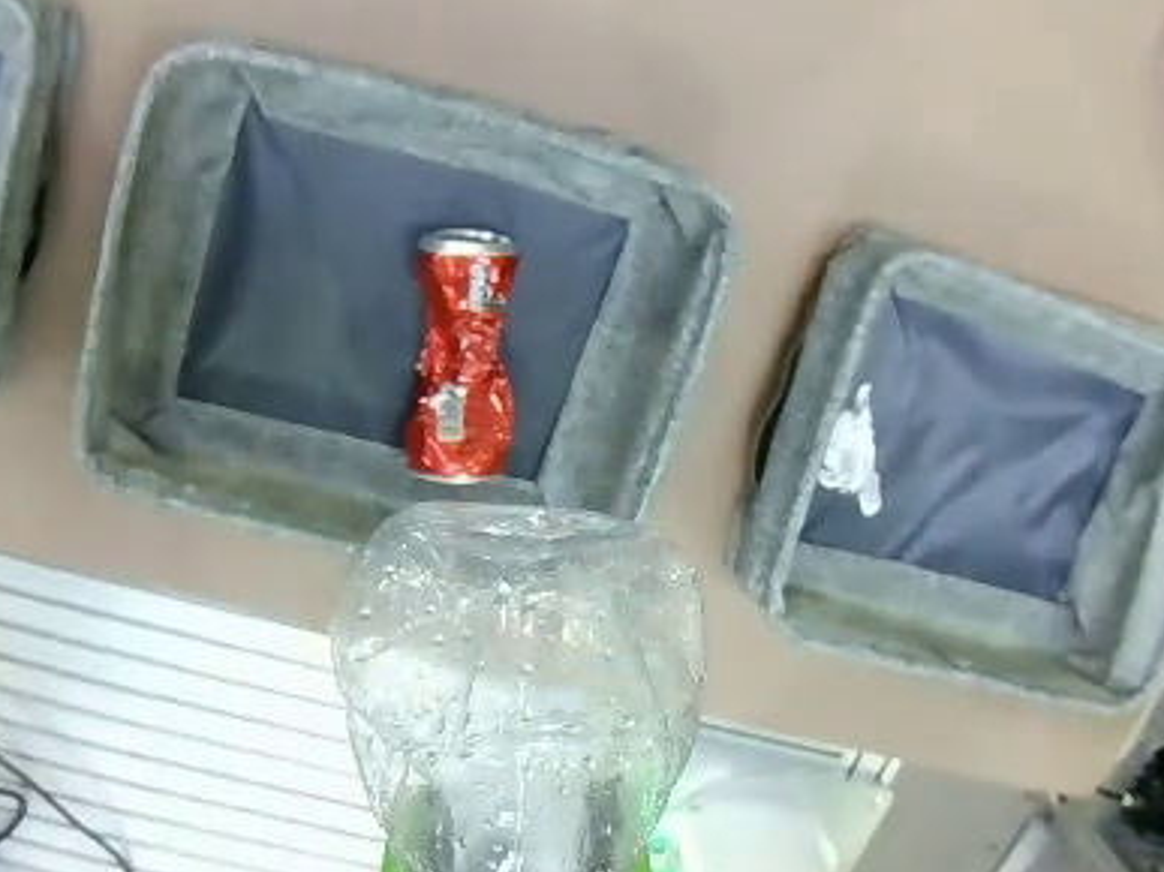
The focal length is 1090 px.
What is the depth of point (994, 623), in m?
0.65
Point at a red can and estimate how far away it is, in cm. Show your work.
Pixel: (464, 266)
Endpoints: (459, 482), (463, 230)
Size in pixels = sqrt((463 - 459)**2 + (482 - 230)**2) = 252 px
Physical size ~ 12.9 cm
Depth = focal length * physical size / size in pixels = 1090 * 12.9 / 252 = 55.8 cm
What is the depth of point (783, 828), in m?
0.84
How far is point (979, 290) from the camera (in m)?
0.52
